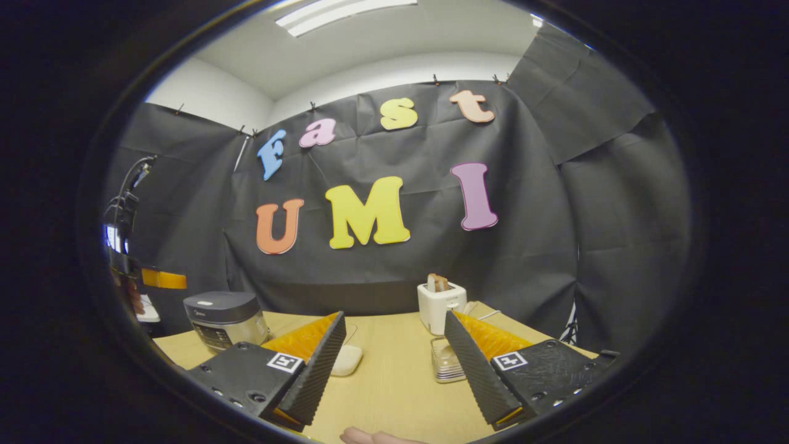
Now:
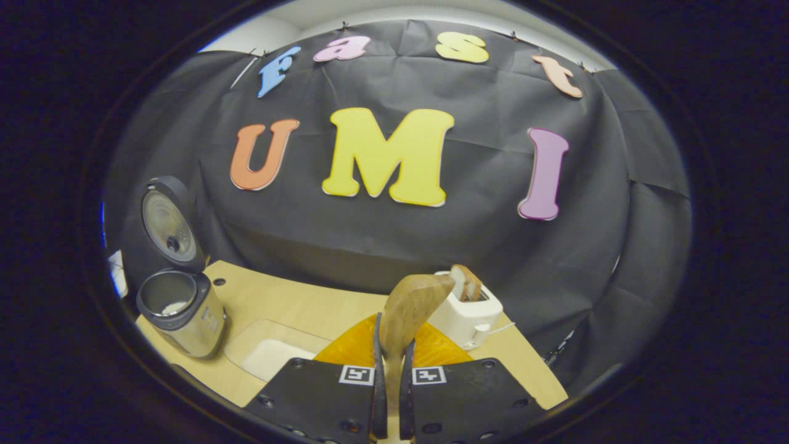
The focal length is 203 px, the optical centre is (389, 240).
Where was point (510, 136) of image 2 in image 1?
[443, 178]
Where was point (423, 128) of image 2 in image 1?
[384, 192]
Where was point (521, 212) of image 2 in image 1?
[465, 227]
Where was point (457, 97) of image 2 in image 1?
[402, 161]
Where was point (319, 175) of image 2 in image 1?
[326, 236]
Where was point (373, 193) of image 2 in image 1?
[364, 242]
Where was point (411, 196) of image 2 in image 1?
[388, 238]
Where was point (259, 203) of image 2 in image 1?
[285, 262]
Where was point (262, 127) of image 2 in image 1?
[276, 206]
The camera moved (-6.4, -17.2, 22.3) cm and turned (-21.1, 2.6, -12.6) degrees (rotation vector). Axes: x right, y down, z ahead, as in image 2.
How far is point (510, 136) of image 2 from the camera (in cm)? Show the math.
Same point in image 1: (443, 178)
Lens distortion: too large to triangulate
Depth by eye ≈ 42.7 cm
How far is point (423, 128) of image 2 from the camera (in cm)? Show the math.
Same point in image 1: (384, 192)
Lens distortion: too large to triangulate
Depth by eye ≈ 47.4 cm
